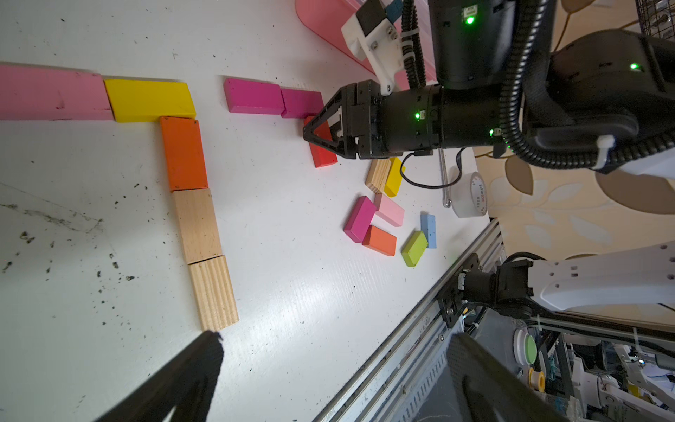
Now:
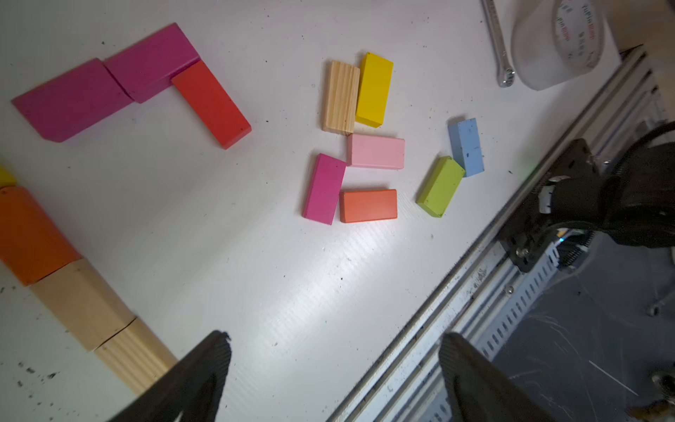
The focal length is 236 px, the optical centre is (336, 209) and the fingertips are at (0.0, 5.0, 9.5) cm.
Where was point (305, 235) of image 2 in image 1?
[341, 244]
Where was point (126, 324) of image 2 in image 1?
[220, 254]
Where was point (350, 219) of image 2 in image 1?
[371, 245]
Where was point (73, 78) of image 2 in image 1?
[263, 87]
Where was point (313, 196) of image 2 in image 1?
[356, 220]
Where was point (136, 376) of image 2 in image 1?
[210, 303]
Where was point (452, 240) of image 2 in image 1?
[415, 288]
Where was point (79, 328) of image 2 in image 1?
[190, 241]
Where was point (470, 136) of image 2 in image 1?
[432, 224]
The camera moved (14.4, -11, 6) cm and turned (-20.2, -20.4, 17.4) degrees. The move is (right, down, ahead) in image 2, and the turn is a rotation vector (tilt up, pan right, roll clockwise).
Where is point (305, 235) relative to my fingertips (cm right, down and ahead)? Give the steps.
In image 1: (341, 244)
Lens distortion: small
Without the rotation = (341, 244) rotated by (20.2, 20.4, -17.4) degrees = (428, 142)
Shift in x = 428 - 305 = 123 px
Pixels from centre = 428 - 336 = 92 px
Depth = (focal length × move right - pixels from centre × move ahead) / shift = (236 × 14.4 - 92 × 6) / 123 = (3398.4 - 552) / 123 = 2846.4 / 123 = 23.1 cm
Right of the camera ≈ -3.0 cm
Down from the camera ≈ 2.4 cm
Offset = (right, down, depth) - fingertips = (-3.0, 2.4, 23.1) - (0.0, 5.0, 9.5) = (-3.0, -2.6, 13.6) cm
Between the fingers? no
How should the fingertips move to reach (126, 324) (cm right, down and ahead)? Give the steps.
In image 1: (220, 254)
Lens distortion: small
Without the rotation = (220, 254) rotated by (20.2, 20.4, -17.4) degrees = (317, 187)
Shift in x = 317 - 126 = 191 px
Pixels from centre = 317 - 336 = -19 px
Depth = (focal length × move right - pixels from centre × move ahead) / shift = (236 × 14.4 - (-19) × 6) / 191 = (3398.4 - (-114)) / 191 = 3512.4 / 191 = 18.4 cm
Right of the camera ≈ -16.5 cm
Down from the camera ≈ 8.4 cm
Offset = (right, down, depth) - fingertips = (-16.5, 8.4, 18.4) - (0.0, 5.0, 9.5) = (-16.5, 3.4, 8.9) cm
Between the fingers? no
